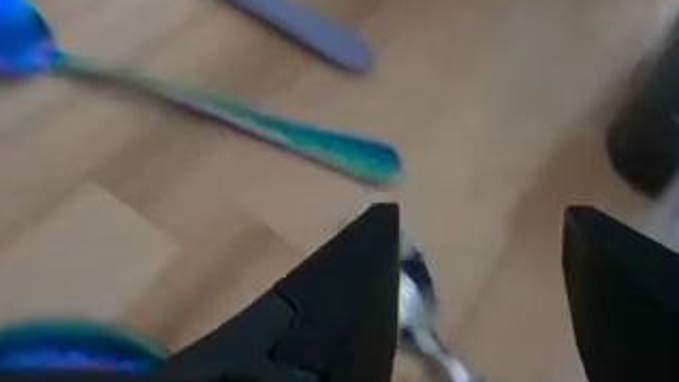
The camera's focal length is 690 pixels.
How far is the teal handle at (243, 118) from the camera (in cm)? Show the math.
Actual size ≈ 14.1 cm
Opposite edges: (58, 57), (400, 171)
Size in pixels = √((400 − 58)² + (171 − 57)²) = 360 px
Depth = focal length × actual size / size in pixels = 690 × 14.1 / 360 = 27.0 cm
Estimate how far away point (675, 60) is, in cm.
28.7
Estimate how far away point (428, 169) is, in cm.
29.8
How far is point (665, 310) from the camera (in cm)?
7.1
